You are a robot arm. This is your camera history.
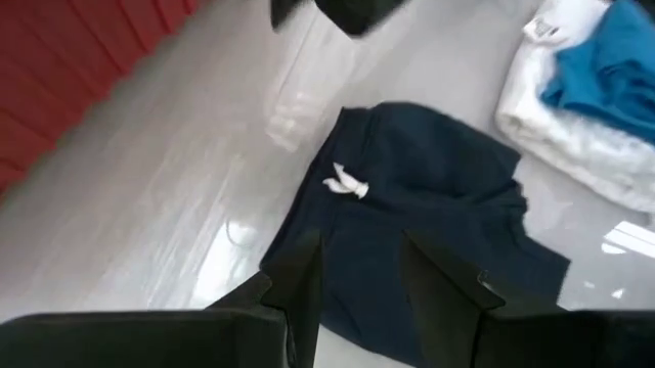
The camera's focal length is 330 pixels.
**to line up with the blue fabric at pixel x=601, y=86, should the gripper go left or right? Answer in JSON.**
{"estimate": "right"}

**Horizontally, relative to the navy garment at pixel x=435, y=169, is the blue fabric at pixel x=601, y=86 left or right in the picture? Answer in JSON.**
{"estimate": "right"}

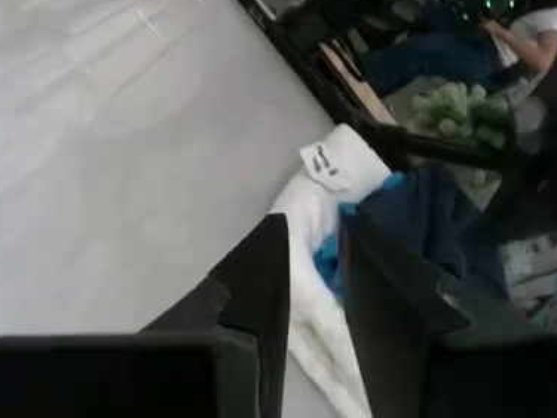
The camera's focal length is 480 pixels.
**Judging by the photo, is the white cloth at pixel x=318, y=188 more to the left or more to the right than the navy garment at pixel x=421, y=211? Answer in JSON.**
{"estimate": "left"}

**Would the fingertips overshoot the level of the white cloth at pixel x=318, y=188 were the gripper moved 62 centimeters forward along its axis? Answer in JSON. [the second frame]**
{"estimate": true}

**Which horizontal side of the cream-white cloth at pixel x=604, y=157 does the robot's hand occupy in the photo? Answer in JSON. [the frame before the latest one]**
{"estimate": "left"}

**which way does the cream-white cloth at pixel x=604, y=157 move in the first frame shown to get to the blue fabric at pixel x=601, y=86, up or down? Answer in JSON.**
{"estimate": "up"}

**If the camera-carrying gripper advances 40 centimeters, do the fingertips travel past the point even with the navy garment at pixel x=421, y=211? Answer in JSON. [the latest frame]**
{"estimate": true}

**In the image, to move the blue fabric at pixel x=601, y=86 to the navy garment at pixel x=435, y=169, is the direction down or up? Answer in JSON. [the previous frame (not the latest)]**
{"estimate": "down"}

